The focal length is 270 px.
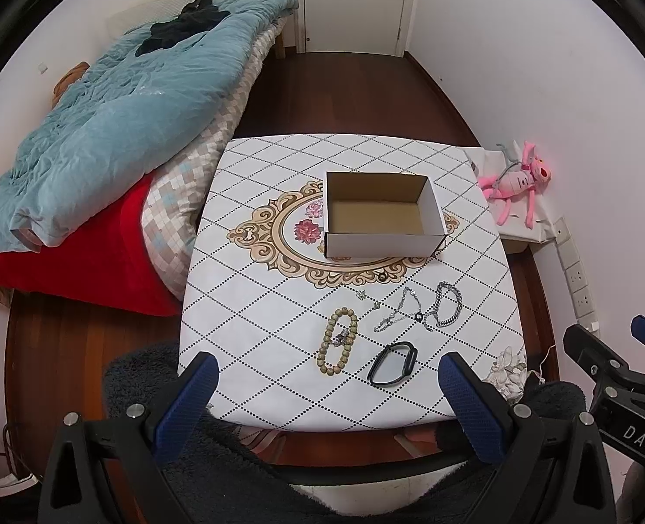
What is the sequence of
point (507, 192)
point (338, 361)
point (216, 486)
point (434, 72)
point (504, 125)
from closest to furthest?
point (216, 486)
point (338, 361)
point (507, 192)
point (504, 125)
point (434, 72)

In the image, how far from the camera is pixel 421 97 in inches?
57.72

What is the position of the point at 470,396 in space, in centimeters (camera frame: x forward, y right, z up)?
(7.7, 5.4, -4.8)

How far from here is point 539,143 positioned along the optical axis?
0.695 m

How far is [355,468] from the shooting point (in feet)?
1.050

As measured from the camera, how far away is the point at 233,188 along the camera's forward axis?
1.601ft

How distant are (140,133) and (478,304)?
692mm

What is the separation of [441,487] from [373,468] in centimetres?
11.5

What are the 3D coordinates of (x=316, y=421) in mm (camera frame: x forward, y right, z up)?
(313, -9, -213)

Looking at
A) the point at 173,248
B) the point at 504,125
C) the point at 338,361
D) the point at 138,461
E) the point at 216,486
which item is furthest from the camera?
the point at 504,125

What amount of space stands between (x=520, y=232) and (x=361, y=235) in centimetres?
74.9

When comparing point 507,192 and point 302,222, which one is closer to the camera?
point 302,222

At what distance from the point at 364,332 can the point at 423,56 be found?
2.160m

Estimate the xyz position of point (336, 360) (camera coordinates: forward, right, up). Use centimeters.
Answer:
(35.1, 1.9, -13.6)

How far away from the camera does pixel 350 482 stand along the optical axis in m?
0.288

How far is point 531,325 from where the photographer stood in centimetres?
79.1

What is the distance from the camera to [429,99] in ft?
4.786

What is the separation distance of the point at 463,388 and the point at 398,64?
2.467m

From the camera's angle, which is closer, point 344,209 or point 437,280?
point 437,280

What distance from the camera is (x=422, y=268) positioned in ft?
1.359

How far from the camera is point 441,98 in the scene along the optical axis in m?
1.412

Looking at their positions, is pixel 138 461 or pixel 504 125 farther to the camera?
pixel 504 125

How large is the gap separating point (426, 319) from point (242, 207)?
367 millimetres
